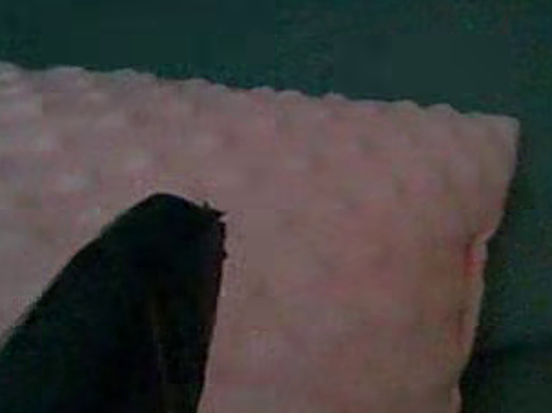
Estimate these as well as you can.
The spot at (531, 120) appears at a camera distance of 326 millimetres.
Between the spot at (132, 161) and the spot at (368, 337), the nearer to the camera turns out to be the spot at (368, 337).
The actual distance between the spot at (161, 270) and the pillow at (337, 235) is close to 133 millimetres.
The pillow at (337, 235) is at a depth of 209 millimetres.
Of the spot at (527, 15) and the spot at (161, 270), the one in front from the camera's view is the spot at (161, 270).
Looking through the camera, the spot at (500, 186) is about 243 millimetres away.
The spot at (153, 282) appears at a camera distance of 76 millimetres.
The direct distance between the spot at (132, 161) and the spot at (153, 282) works out to 149 millimetres.
